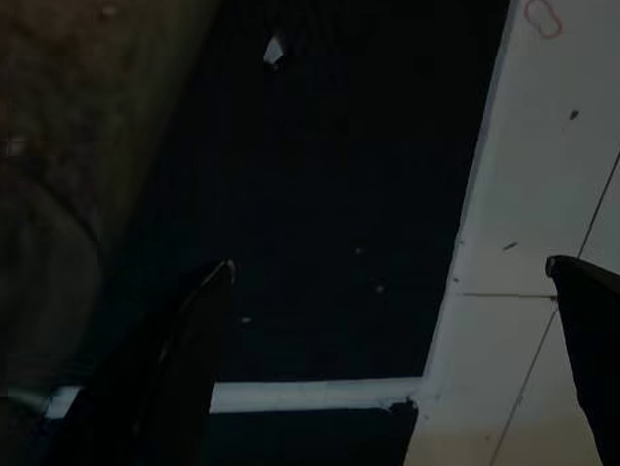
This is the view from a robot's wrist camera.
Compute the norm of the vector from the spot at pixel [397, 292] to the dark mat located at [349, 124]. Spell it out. Eleven inches
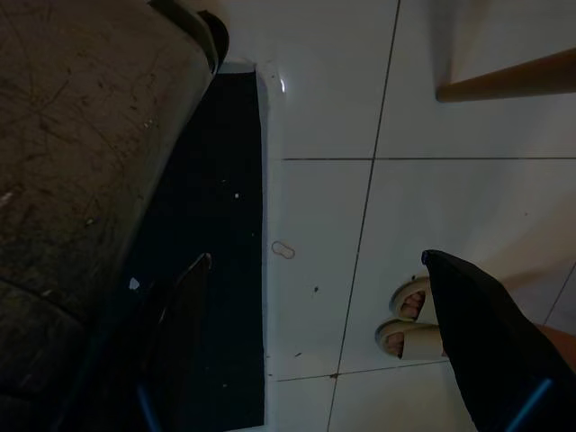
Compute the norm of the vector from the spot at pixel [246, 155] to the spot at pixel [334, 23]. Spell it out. Ten inches
